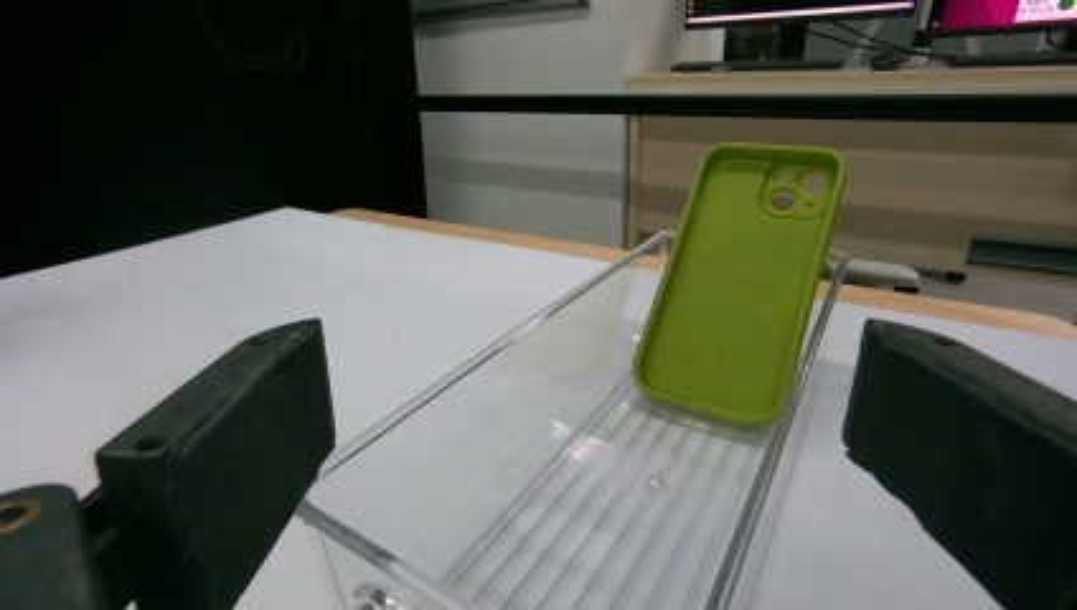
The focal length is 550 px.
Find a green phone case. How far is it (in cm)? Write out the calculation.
Pixel: (730, 311)
Opposite edges: (670, 253), (814, 296)
Size in pixels = √((814 − 670)² + (296 − 253)²) = 150 px
True size ≈ 7.5 cm
Depth = focal length × true size ÷ size in pixels = 550 × 7.5 ÷ 150 = 27.5 cm
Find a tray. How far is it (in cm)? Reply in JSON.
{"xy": [539, 491], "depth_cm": 22.8}
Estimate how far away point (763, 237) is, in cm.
29.0
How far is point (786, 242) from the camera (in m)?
0.283
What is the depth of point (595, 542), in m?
0.203
